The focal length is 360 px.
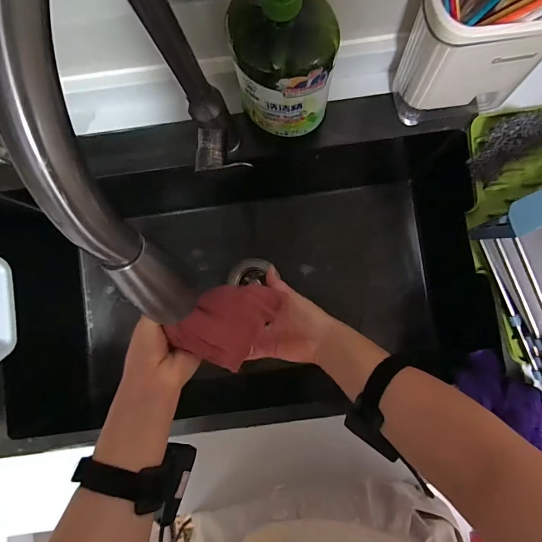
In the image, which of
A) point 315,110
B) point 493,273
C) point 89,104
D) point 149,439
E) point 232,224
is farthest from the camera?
point 232,224

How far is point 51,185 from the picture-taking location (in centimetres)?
16.6

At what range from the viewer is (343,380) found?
1.378ft

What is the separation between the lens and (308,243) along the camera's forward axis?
0.762 meters

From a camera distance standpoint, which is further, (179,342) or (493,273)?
(493,273)

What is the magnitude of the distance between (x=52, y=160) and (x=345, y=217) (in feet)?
2.036

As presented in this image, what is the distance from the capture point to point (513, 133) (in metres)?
0.487

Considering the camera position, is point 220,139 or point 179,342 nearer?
point 179,342

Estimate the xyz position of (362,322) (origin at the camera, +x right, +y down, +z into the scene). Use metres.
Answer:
(0.179, 0.101, 0.701)

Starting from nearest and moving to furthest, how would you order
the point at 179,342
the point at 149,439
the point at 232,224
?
1. the point at 149,439
2. the point at 179,342
3. the point at 232,224

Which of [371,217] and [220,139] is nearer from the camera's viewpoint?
[220,139]

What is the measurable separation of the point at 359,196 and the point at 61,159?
0.623 m

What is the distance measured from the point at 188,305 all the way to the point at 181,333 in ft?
0.289

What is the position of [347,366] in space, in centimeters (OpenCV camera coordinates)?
(9.0, 11.3, 42.0)

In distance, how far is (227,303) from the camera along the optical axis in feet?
1.182

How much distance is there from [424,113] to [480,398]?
0.397m

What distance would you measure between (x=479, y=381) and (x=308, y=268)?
376mm

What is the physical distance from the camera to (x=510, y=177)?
20.03 inches

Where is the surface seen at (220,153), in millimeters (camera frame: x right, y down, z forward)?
(-64, -148, 457)

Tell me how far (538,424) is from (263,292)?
0.383 meters

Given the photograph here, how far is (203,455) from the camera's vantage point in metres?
0.678

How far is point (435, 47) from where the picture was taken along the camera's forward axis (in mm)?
388

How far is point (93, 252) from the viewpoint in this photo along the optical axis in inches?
8.18
